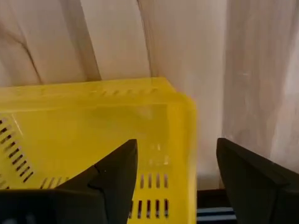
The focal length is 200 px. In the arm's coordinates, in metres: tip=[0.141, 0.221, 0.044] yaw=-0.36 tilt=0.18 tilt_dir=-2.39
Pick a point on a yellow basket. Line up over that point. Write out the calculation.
Yellow basket: at (76, 137)
Where the gripper would land: (179, 98)
Error right in the image ≈ -0.091 m
Error up in the image ≈ -0.040 m
Image right, in the arm's axes = (cos(yaw), sin(yaw)) = (cos(-0.36), sin(-0.36)) = (0.936, -0.352)
Image up, in the arm's axes = (-sin(yaw), cos(yaw)) = (0.352, 0.936)
Move = error right × image right + error up × image up = -0.091 × (0.936, -0.352) + (-0.040) × (0.352, 0.936) = (-0.099, -0.005) m
Goal = tip + move = (0.141, 0.221) + (-0.099, -0.005) = (0.042, 0.216) m
Distance to move = √((-0.099)² + (-0.005)²) = 0.099 m
Lined up to begin with (within 0.02 m)? 0.099 ≥ 0.02, so no
